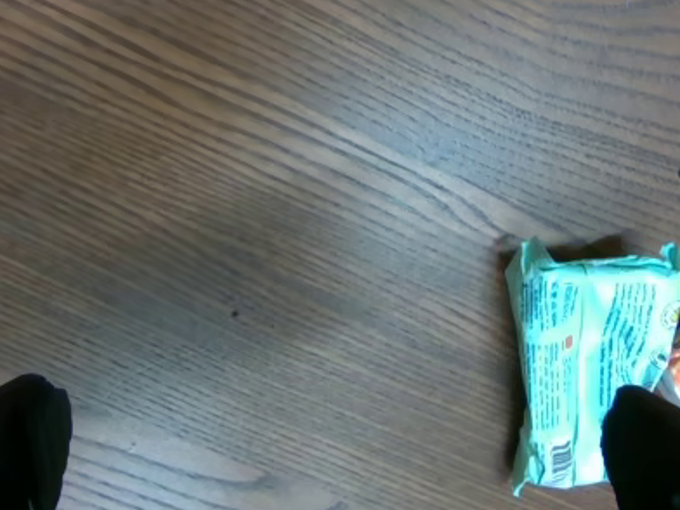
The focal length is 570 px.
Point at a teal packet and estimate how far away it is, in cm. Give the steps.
Position in the image: (594, 306)
Opposite edges: (520, 367), (666, 362)
Size in pixels = √((666 − 520)² + (367 − 362)²) = 146 px
True size ≈ 6.5 cm
Distance from the camera = focal length × true size / size in pixels = 570 × 6.5 / 146 = 25.4 cm
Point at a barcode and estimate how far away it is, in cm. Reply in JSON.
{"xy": [562, 451], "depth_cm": 25.1}
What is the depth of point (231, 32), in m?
0.24
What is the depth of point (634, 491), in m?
0.09
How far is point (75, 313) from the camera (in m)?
0.25
